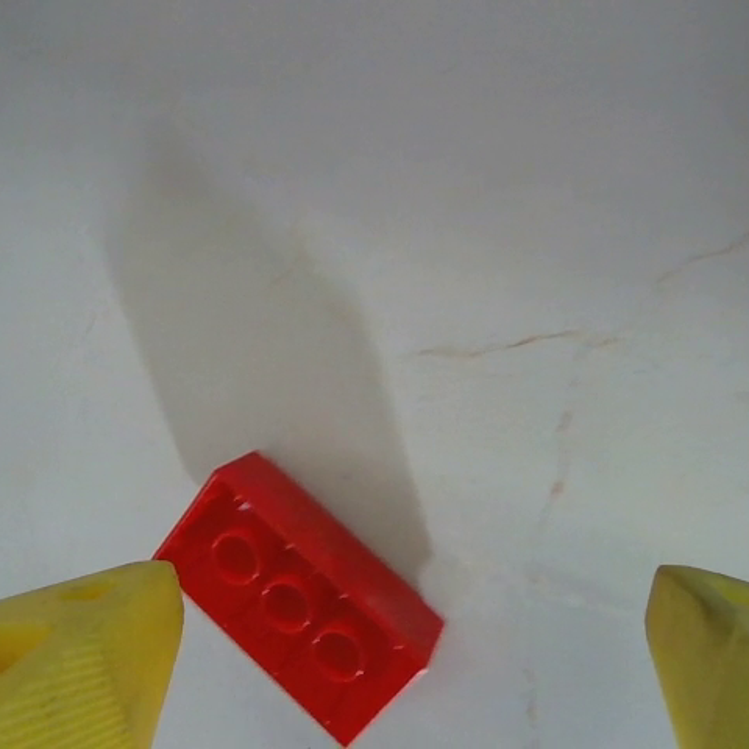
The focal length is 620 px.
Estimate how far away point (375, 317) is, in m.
0.147
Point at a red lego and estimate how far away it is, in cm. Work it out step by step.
Position in the image: (297, 592)
Edges: (200, 495), (400, 690)
Size in the image = √((400 − 200)² + (690 − 495)²) = 279 px
Actual size ≈ 6.2 cm
Depth = focal length × actual size ÷ size in the image = 620 × 6.2 ÷ 279 = 13.8 cm
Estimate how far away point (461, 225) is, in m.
0.139
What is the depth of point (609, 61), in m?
0.126
